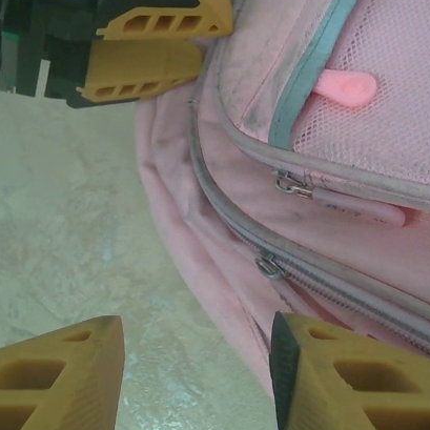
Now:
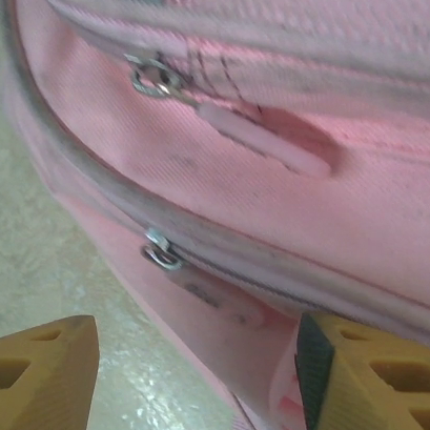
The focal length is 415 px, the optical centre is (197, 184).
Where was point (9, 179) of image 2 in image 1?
[65, 243]
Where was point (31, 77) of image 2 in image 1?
moved
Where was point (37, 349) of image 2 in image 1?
on the gripper
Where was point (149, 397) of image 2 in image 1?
out of view
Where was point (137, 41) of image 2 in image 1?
moved
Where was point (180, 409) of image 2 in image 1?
out of view
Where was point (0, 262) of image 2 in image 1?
[53, 324]
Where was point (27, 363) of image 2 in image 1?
on the gripper
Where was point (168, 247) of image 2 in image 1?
moved
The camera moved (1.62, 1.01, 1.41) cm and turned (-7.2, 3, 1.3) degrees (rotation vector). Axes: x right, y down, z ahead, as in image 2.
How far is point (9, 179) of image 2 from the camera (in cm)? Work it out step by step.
In image 1: (65, 243)
Lens distortion: small
Without the rotation = (65, 243) rotated by (7.2, -3, -1.3) degrees = (43, 194)
Shift in x = 43 - 9 = 34 px
Pixels from centre = 43 - 197 = -154 px
Depth = (focal length * move right - pixels from centre * move ahead) / shift = (415 * 1.62 - (-154) * 1.41) / 34 = (672.3 - (-217.14)) / 34 = 889.44 / 34 = 26.2 cm
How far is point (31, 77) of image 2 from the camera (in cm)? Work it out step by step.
In image 1: it moved, so can't triangulate
Estimated depth ~ 11.5 cm
